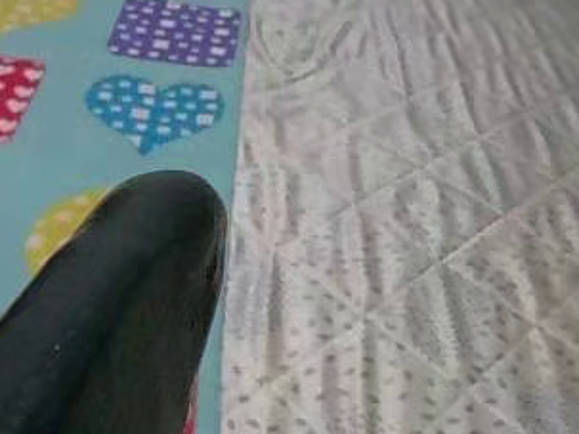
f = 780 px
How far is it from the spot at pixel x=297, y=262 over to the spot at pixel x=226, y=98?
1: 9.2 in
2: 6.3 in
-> 1
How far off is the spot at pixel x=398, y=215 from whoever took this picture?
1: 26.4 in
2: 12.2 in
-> 1
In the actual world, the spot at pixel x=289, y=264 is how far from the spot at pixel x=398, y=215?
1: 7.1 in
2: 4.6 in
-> 2
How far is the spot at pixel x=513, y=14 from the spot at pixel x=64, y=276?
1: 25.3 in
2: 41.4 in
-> 2
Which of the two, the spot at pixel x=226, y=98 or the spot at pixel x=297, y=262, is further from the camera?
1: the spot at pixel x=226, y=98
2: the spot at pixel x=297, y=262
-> 1
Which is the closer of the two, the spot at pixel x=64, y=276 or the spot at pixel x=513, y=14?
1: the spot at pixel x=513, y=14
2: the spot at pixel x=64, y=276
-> 2
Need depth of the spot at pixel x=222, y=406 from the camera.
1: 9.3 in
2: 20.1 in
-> 2
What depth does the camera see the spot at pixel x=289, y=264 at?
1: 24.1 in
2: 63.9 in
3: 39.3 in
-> 1
